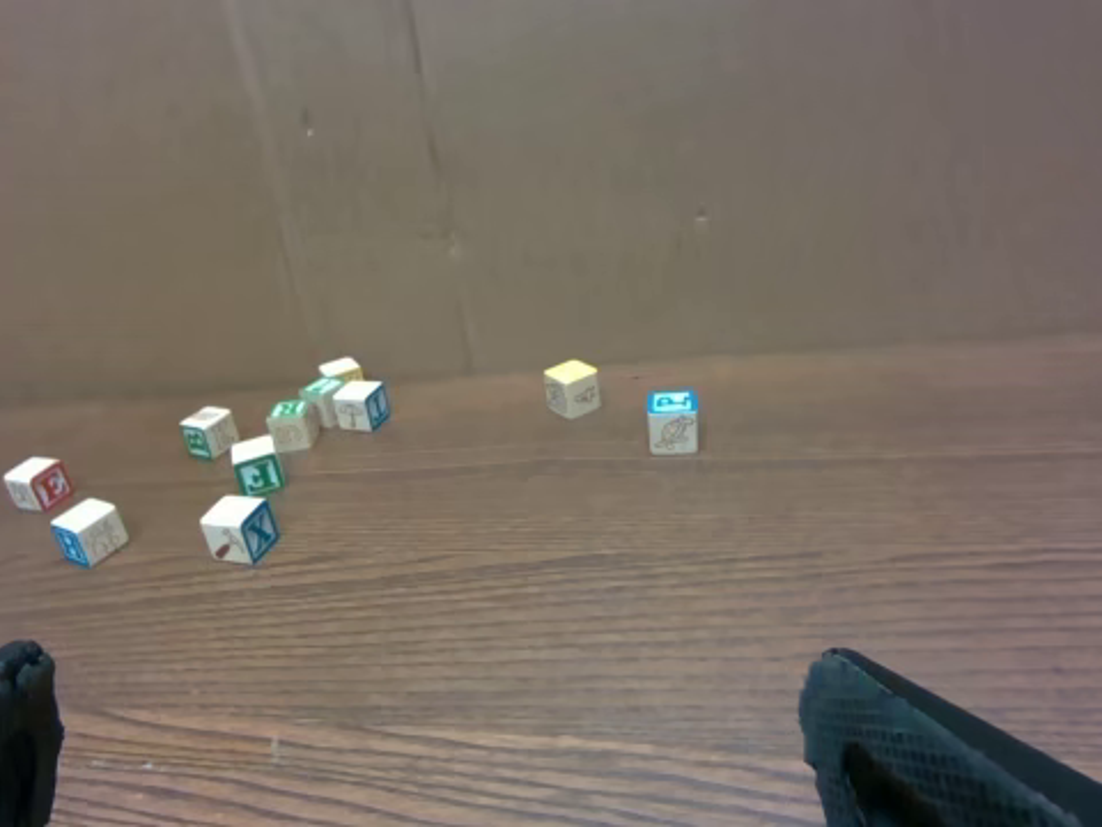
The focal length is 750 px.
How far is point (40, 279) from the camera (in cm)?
74.7
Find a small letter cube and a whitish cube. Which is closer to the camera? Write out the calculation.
Small letter cube: pixel (575, 398), depth ≈ 54.1 cm
Whitish cube: pixel (90, 529), depth ≈ 47.6 cm
Compare the depths: 47.6 < 54.1
Answer: whitish cube
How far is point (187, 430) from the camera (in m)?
0.59
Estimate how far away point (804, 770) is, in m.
0.27
